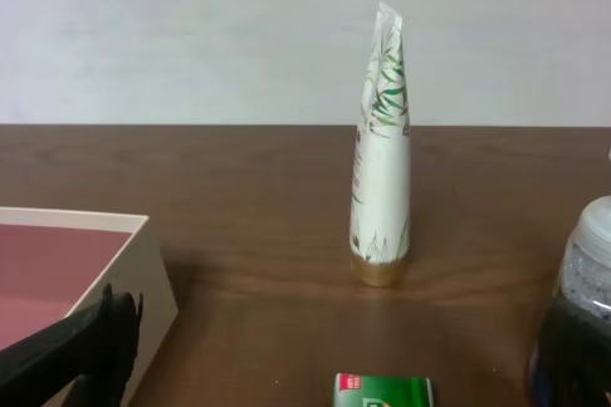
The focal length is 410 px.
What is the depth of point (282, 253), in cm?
36.9
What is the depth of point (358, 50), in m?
0.553
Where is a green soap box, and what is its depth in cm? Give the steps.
Location: (406, 388)
Opposite edges: (335, 390), (430, 390)
Size in pixels = 430 - 335 = 95 px
True size ≈ 5.4 cm
Depth = focal length × true size / size in pixels = 410 × 5.4 / 95 = 23.3 cm
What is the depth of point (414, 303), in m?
0.314
